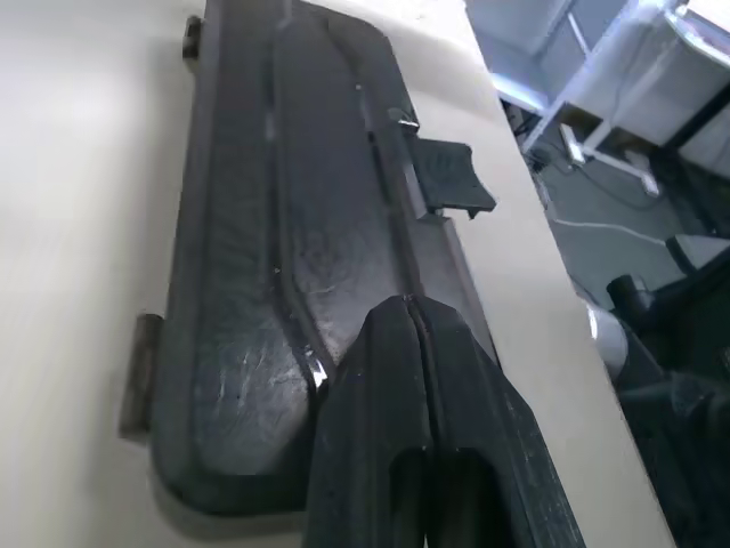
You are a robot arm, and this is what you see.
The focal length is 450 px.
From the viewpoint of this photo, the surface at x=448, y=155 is 0.160 meters away.
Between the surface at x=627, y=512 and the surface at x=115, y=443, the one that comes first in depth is the surface at x=115, y=443.
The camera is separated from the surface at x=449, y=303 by 0.118 meters.
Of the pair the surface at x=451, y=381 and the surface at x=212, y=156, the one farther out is the surface at x=212, y=156.
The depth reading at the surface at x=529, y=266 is 0.191 meters.
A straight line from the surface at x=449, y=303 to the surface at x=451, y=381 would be 0.055 meters long.
